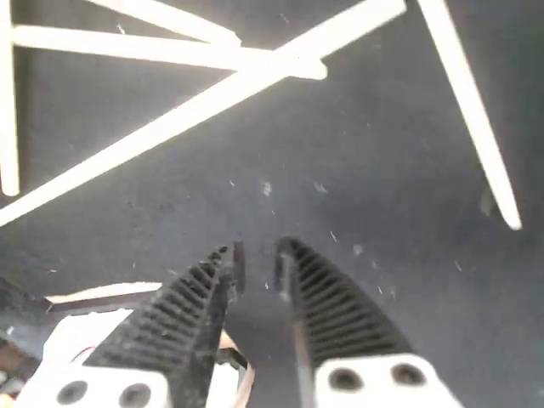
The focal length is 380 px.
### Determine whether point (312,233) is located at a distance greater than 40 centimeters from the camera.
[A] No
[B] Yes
[A] No

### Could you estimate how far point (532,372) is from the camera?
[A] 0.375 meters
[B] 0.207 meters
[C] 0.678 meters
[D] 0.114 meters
[B] 0.207 meters

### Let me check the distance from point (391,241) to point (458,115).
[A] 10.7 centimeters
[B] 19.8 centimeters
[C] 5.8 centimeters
[C] 5.8 centimeters

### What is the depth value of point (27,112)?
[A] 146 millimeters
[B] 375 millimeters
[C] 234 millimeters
[A] 146 millimeters

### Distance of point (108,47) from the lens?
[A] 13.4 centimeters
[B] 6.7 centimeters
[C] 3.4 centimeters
[A] 13.4 centimeters

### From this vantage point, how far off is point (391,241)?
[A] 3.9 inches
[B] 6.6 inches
[B] 6.6 inches

